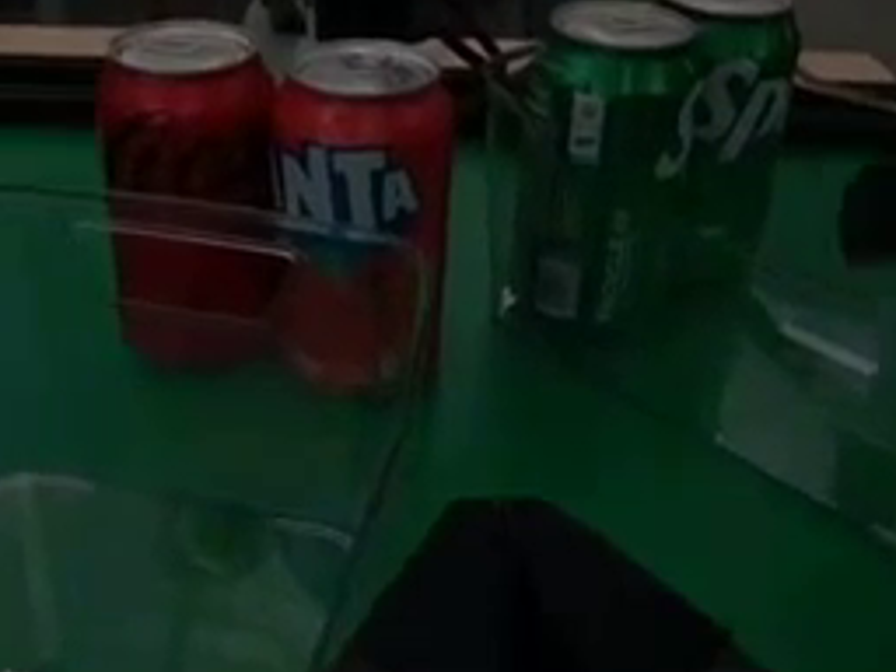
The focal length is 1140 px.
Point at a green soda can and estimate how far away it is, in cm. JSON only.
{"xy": [736, 8], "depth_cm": 44.6}
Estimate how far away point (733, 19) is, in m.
0.442
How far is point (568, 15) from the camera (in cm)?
43.4
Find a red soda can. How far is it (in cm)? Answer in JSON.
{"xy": [362, 113], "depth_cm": 38.1}
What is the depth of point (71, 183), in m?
0.598
